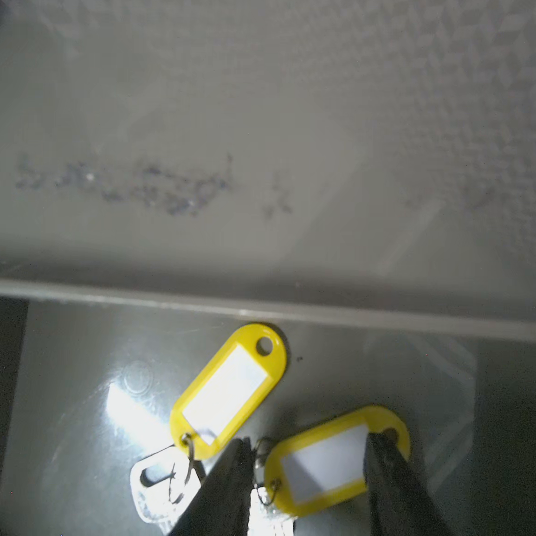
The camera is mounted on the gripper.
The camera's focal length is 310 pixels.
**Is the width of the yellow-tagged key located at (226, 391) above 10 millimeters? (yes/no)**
yes

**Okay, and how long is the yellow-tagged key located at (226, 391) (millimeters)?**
Estimated 50 millimeters.

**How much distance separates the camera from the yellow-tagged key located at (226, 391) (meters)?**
Looks like 0.108 meters.

